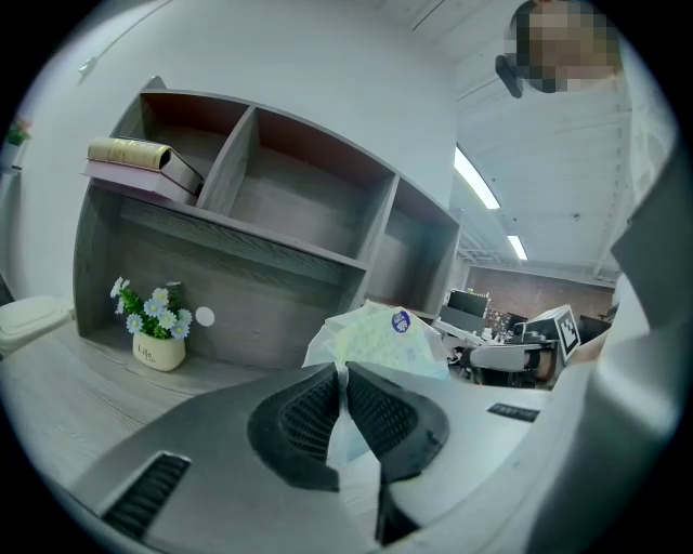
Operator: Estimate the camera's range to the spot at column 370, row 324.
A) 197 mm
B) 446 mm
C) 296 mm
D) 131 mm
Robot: D) 131 mm
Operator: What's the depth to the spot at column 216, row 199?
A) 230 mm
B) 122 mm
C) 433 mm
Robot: A) 230 mm
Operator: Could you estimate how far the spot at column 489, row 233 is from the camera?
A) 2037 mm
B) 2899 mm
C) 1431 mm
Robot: B) 2899 mm
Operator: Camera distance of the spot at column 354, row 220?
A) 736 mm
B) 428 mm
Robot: B) 428 mm
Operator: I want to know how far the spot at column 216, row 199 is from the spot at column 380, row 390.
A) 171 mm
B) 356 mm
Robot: B) 356 mm
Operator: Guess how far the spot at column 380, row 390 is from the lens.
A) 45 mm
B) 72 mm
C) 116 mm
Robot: B) 72 mm
